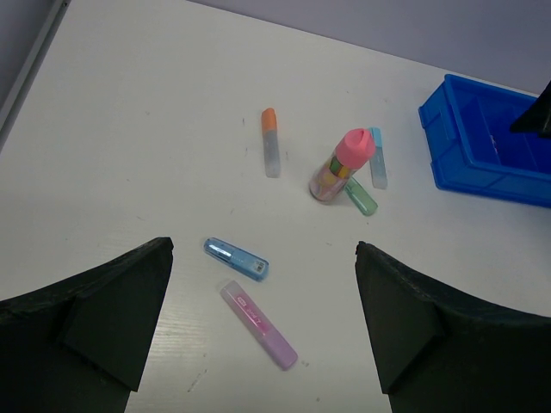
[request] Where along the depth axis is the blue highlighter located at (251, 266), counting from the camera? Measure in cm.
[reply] About 41.9 centimetres
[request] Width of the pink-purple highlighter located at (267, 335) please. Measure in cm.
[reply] About 2.4 centimetres
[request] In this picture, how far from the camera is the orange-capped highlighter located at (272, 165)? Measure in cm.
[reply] About 49.5 centimetres
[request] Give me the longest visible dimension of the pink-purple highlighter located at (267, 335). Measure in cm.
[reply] About 11.8 centimetres
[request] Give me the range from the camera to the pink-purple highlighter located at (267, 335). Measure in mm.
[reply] About 386 millimetres
